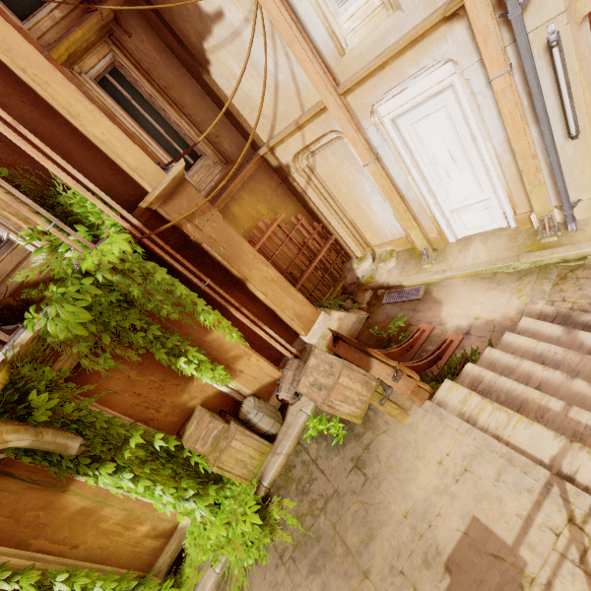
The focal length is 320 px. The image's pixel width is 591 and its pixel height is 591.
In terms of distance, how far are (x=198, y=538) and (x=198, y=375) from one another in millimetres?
3031

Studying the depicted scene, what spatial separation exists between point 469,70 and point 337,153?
3.02m

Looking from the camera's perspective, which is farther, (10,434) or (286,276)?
(286,276)

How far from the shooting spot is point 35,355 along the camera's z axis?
14.0ft

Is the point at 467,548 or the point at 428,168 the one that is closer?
the point at 467,548

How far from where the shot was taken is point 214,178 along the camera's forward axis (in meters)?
7.75

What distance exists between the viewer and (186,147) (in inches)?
300

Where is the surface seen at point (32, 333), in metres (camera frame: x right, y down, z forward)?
(-3.54, 0.51, 4.21)

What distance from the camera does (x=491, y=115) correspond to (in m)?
5.61

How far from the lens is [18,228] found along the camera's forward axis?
452cm

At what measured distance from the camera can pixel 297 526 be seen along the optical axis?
4.95 m

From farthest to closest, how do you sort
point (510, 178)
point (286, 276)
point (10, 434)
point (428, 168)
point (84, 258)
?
point (286, 276) → point (428, 168) → point (510, 178) → point (84, 258) → point (10, 434)

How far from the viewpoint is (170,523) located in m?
5.92

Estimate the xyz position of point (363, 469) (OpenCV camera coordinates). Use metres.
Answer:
(1.06, 2.70, 4.85)

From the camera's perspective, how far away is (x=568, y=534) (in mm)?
3118

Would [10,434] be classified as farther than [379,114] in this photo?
No

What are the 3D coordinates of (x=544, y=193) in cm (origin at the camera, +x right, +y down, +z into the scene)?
(474, -194, 610)

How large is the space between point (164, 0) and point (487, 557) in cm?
1011

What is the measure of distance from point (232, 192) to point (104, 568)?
7733mm

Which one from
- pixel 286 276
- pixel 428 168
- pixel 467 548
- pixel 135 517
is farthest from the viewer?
pixel 286 276

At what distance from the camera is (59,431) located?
14.4 feet

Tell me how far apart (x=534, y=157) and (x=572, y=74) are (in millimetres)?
1236

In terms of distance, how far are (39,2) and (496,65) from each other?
811 cm
